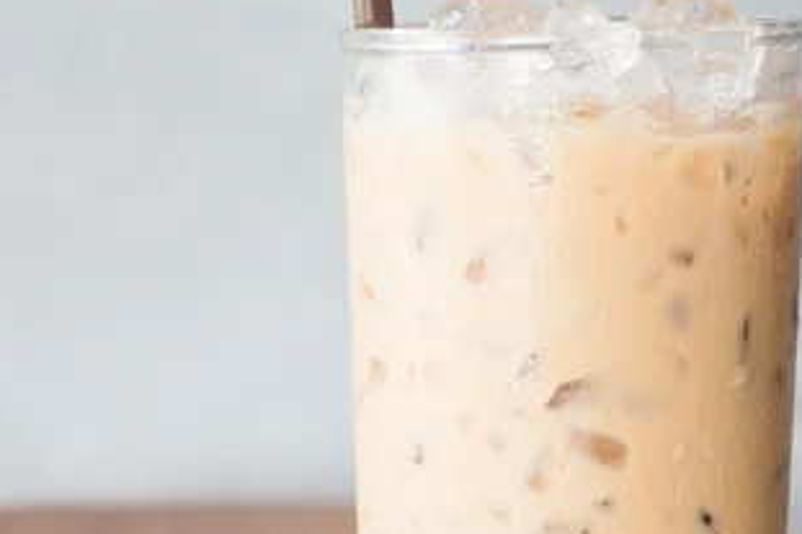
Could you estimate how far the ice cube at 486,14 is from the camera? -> 38.4 centimeters
